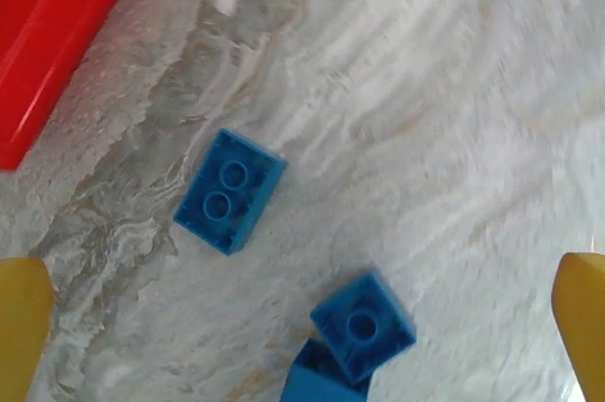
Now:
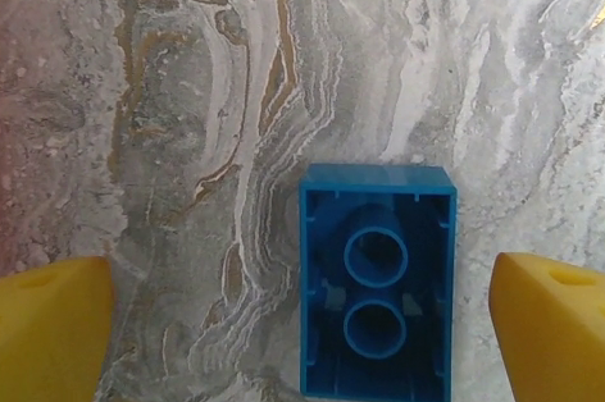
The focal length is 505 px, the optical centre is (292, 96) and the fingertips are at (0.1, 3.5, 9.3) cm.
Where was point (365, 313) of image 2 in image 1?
[217, 197]
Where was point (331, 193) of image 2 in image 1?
[230, 138]
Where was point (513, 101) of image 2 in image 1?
[336, 151]
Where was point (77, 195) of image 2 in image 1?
[129, 96]
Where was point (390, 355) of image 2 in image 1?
[218, 220]
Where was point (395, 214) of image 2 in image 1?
[248, 156]
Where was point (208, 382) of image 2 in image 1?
[135, 214]
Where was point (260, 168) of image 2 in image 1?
[214, 124]
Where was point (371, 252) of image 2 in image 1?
[233, 174]
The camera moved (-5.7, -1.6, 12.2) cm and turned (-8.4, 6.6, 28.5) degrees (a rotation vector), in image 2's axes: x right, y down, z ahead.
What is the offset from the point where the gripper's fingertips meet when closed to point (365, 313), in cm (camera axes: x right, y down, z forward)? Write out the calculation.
Match in image 1: (217, 197)
Lens distortion: small
With the camera's turn undone = (217, 197) rotated by (8.4, -6.6, -28.5) degrees = (201, 163)
Parallax in x = 201 - 365 = -164 px
Pixels from centre = 201 - 292 = -91 px
Depth = (focal length * move right - pixels from centre * move ahead) / parallax = (505 * (-5.7) - (-91) * 12.2) / (-164) = (-2878.5 - (-1110.2)) / (-164) = -1768.3 / (-164) = 10.8 cm
Right of the camera = (x - centre x) * depth / focal length = (365 - 292) * 10.8 / 505 = 1.6 cm
Down from the camera = (y - centre y) * depth / focal length = (313 - 96) * 10.8 / 505 = 4.6 cm
From the fingertips = (right, down, depth) - fingertips = (1.6, 4.6, 10.8) - (0.1, 3.5, 9.3) = (1.5, 1.1, 1.5) cm
Would the fingertips close on that exact spot? maybe
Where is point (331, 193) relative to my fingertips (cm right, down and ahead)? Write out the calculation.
Match in image 1: (230, 138)
Lens distortion: small
With the camera's turn undone = (230, 138) rotated by (8.4, -6.6, -28.5) degrees = (183, 106)
Parallax in x = 183 - 331 = -148 px
Pixels from centre = 183 - 292 = -109 px
Depth = (focal length * move right - pixels from centre * move ahead) / parallax = (505 * (-5.7) - (-109) * 12.2) / (-148) = (-2878.5 - (-1329.8)) / (-148) = -1548.7 / (-148) = 10.5 cm
Right of the camera = (x - centre x) * depth / focal length = (331 - 292) * 10.5 / 505 = 0.8 cm
Down from the camera = (y - centre y) * depth / focal length = (193 - 96) * 10.5 / 505 = 2.0 cm
From the fingertips = (right, down, depth) - fingertips = (0.8, 2.0, 10.5) - (0.1, 3.5, 9.3) = (0.7, -1.5, 1.2) cm
Would the fingertips close on that exact spot? no
